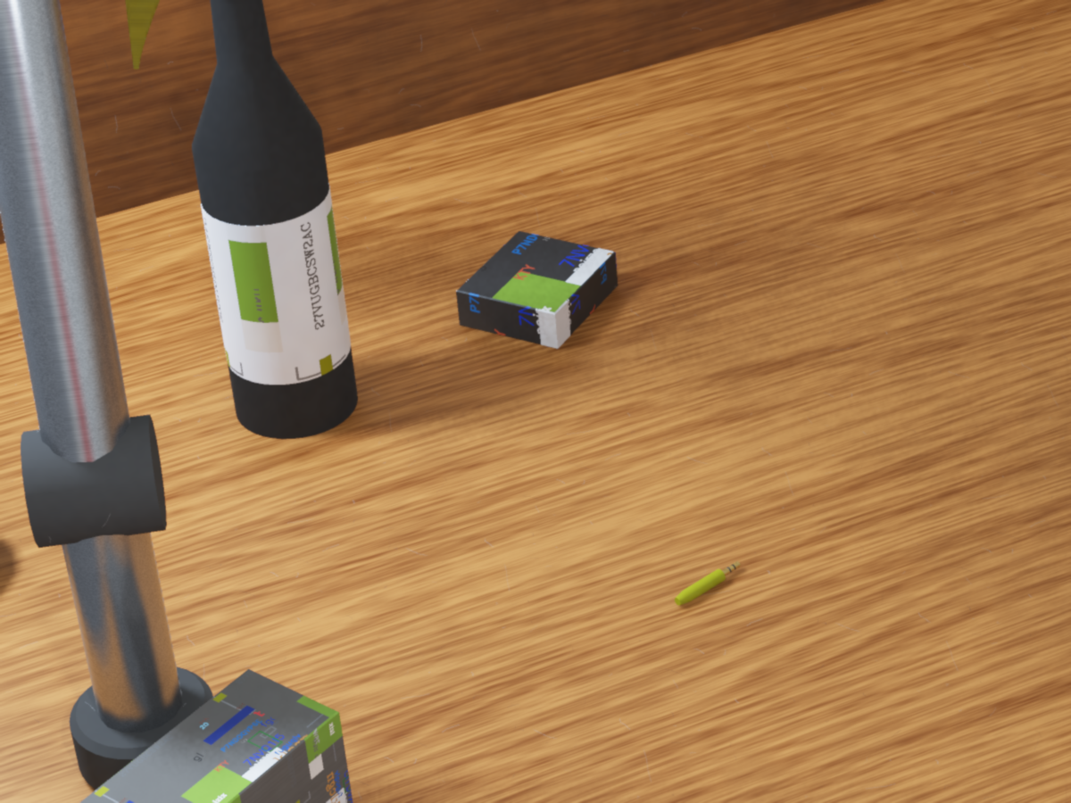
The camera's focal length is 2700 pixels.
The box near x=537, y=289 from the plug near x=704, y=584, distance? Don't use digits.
One foot

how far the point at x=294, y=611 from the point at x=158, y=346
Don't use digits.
One foot

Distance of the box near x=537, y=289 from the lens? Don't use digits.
Six feet

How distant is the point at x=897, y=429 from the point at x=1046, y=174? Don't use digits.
One foot

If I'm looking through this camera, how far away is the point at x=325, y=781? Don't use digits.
Four feet

